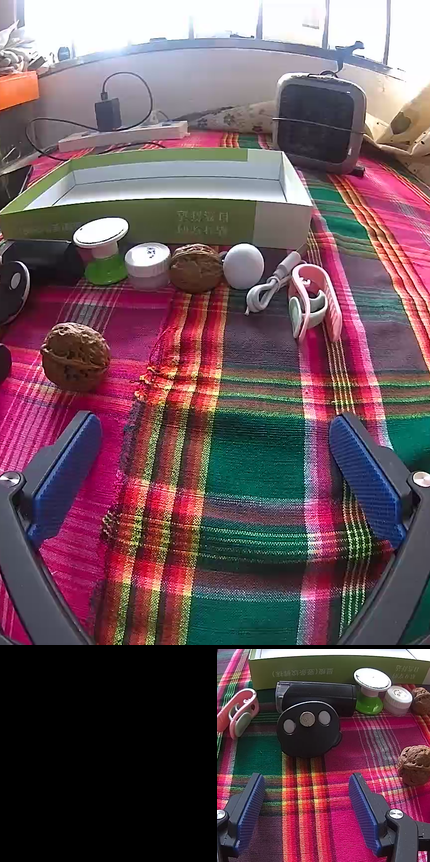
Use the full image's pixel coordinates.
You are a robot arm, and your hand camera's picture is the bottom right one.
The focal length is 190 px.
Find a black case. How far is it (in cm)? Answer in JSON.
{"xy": [316, 699], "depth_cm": 14.8}
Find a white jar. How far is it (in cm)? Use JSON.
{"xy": [398, 700], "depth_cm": 15.5}
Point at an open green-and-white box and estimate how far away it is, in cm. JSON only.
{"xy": [337, 668], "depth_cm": 17.8}
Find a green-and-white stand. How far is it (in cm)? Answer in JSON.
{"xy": [370, 692], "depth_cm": 15.5}
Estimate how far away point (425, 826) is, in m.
0.07
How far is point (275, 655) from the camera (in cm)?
23.8
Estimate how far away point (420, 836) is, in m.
0.06
